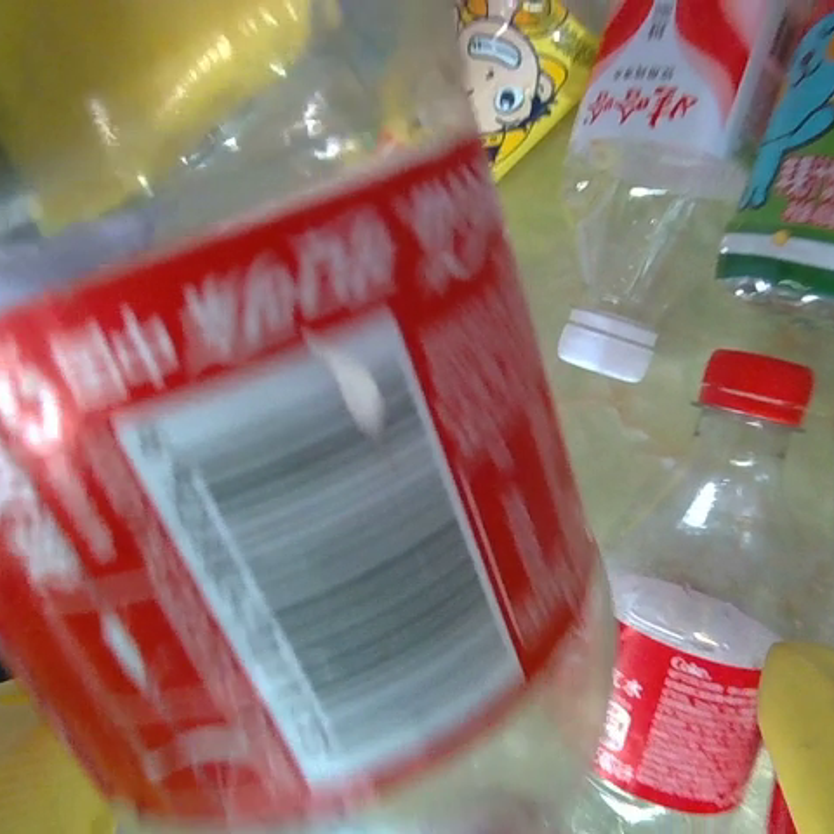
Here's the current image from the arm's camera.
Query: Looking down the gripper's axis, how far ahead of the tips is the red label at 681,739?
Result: Estimated 62 mm.
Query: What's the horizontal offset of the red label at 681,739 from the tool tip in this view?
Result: Something like 65 mm right.
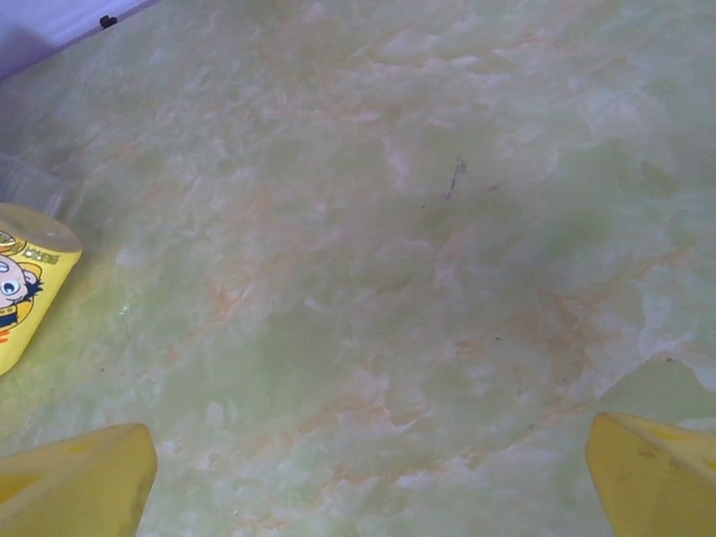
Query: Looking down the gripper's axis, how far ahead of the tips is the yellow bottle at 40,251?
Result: Estimated 213 mm.
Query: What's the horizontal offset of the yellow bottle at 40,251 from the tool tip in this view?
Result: Something like 229 mm left.
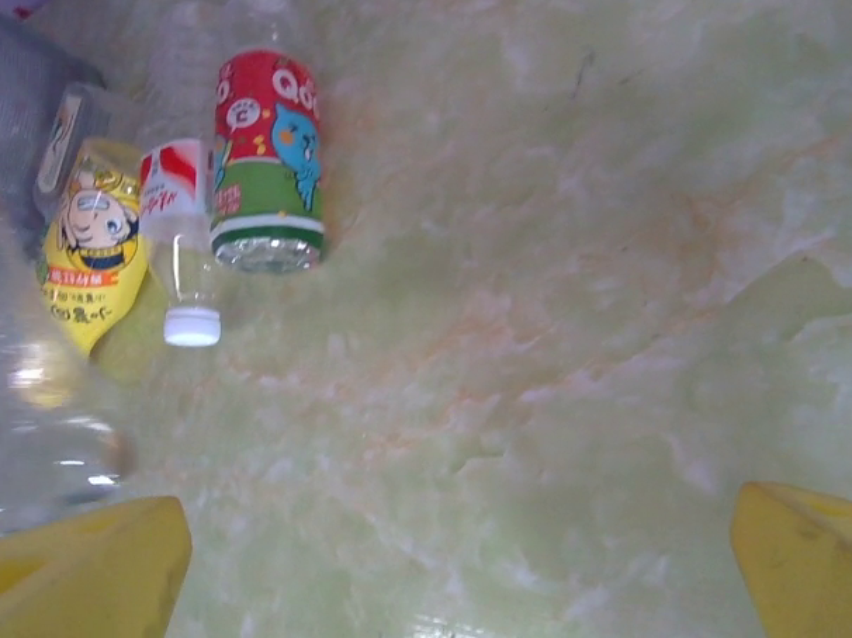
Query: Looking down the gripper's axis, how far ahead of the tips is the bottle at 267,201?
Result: Estimated 218 mm.
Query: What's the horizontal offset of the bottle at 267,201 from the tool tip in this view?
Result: Something like 98 mm left.
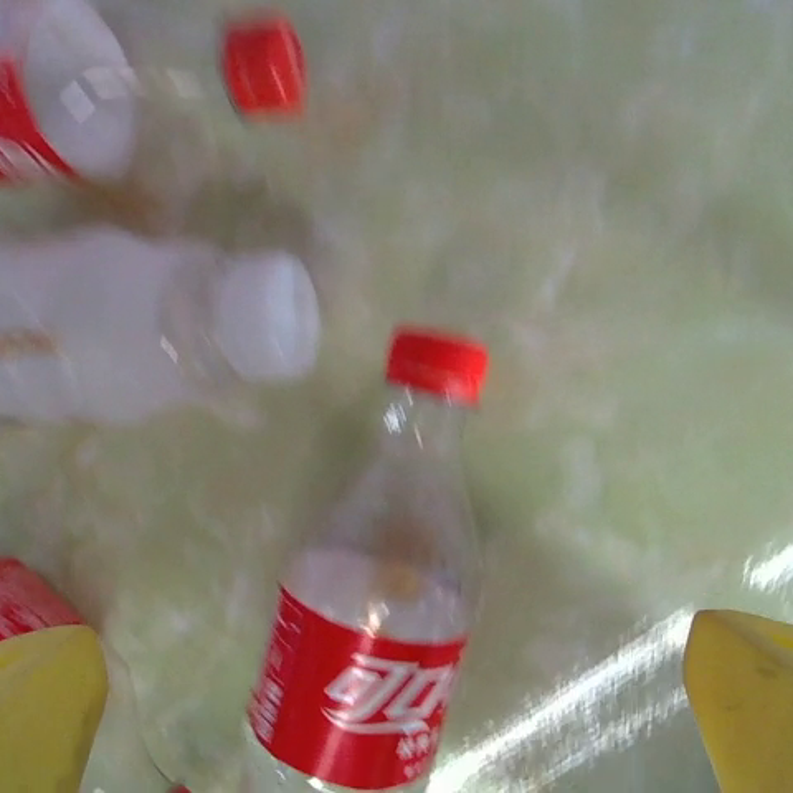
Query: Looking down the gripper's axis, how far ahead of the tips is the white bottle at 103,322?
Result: Estimated 117 mm.
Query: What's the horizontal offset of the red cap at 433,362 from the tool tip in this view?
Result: Something like 13 mm right.
